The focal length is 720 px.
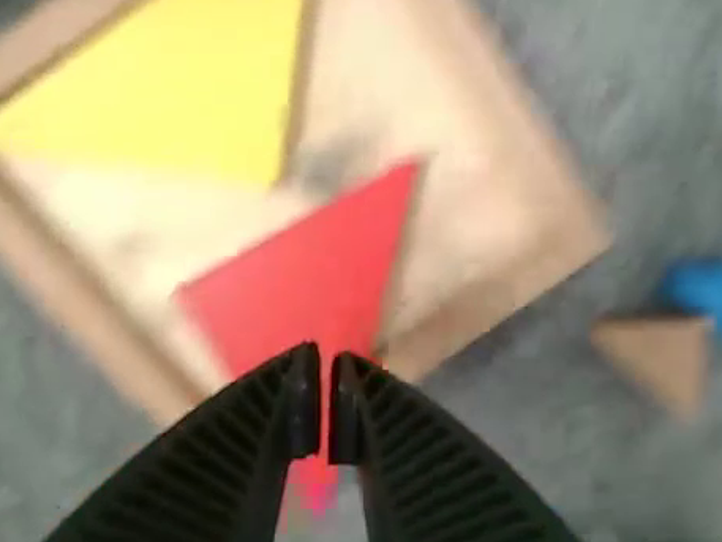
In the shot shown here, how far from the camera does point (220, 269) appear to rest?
17.1 cm

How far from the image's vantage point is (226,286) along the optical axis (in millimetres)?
172

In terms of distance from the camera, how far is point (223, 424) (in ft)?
0.355

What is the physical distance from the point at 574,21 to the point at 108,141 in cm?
11.6

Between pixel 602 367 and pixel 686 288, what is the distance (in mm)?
32

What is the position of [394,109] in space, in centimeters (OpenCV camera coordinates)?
(0.8, -3.9, 17.4)

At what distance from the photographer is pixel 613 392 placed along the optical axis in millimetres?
212

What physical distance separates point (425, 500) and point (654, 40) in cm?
14.3

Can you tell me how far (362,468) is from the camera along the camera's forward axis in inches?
4.34

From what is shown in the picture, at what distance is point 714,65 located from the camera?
0.187 metres

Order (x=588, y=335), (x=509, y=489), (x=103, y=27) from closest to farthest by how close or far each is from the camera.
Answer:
(x=509, y=489) → (x=103, y=27) → (x=588, y=335)

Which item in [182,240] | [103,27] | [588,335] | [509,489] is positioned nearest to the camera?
[509,489]

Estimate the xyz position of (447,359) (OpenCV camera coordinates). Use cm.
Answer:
(2.4, 2.5, 20.1)

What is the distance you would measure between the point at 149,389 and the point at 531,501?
0.385 feet

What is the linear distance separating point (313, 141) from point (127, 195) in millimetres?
46

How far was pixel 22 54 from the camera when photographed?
6.04 inches

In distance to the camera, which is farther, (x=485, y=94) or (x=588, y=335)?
(x=588, y=335)

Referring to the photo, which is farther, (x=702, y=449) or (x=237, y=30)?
(x=702, y=449)

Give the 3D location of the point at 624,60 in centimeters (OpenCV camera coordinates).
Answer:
(6.7, -5.4, 18.3)

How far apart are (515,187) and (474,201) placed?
1.1 centimetres

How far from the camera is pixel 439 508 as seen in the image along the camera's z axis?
93 millimetres

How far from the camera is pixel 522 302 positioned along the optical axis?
0.187m

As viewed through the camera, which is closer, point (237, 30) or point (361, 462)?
point (361, 462)
